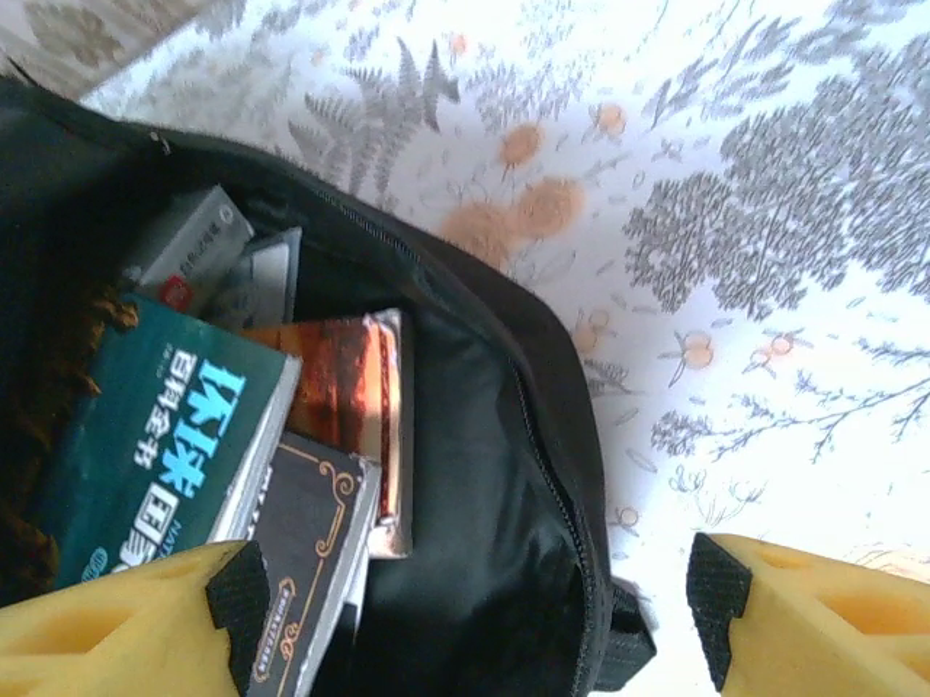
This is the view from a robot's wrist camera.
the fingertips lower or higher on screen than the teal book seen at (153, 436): lower
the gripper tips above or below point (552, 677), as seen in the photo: above
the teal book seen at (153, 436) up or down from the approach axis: down
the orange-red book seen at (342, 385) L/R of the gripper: left
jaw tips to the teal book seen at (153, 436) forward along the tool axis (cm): 12.9
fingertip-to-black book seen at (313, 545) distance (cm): 14.3
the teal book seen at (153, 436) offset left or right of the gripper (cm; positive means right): -13.2
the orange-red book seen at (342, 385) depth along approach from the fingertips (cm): 15.4
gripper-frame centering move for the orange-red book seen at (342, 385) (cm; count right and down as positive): (-5.7, 5.1)
